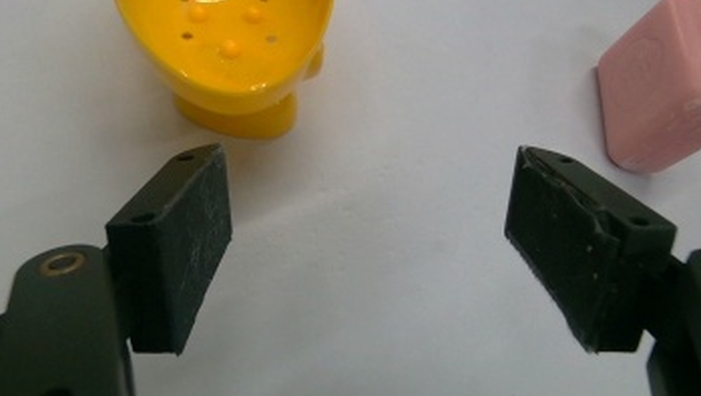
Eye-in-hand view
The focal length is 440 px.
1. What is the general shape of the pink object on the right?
It is a chunky block with flat faces and softened edges.
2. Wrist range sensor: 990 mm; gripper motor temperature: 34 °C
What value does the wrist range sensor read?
990 mm
3. From the viewpoint of this shot, is the soap dish at [227, 25] under 40 cm away? Answer yes or no.
yes
4. The surface at [43, 115] or the surface at [322, 83]: which one is farther away from the camera?
the surface at [322, 83]
5. What is the true 3D distance from the soap dish at [227, 25] to the surface at [43, 115], in cm?
around 7.8 cm
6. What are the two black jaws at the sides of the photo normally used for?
They are used for gripping and holding objects.
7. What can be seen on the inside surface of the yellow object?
Small raised bumps and holes
8. Compare the depth of the surface at [392, 61] and the surface at [599, 308]; which is closer to the camera?
the surface at [599, 308]
